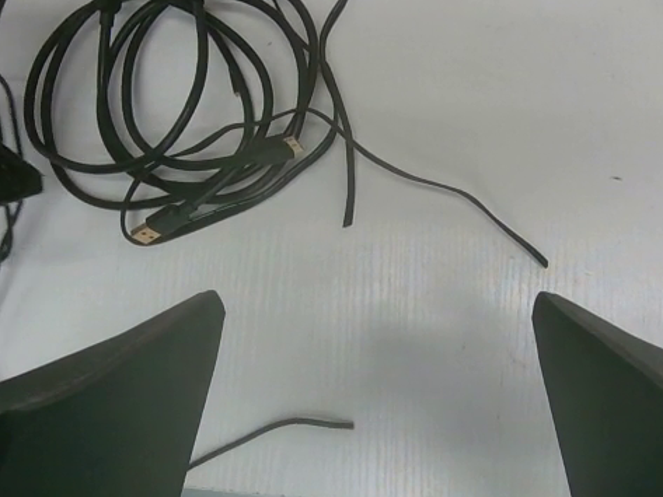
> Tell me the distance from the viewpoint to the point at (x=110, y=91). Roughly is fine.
Looks like 36 cm.
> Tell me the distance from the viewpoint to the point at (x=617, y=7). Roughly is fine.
Looks like 31 cm.
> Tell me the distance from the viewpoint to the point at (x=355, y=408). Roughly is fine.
Looks like 31 cm.
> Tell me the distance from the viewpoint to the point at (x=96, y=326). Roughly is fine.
Looks like 34 cm.
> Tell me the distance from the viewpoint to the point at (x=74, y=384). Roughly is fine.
Looks like 9 cm.
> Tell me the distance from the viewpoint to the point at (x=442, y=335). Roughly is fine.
Looks like 30 cm.
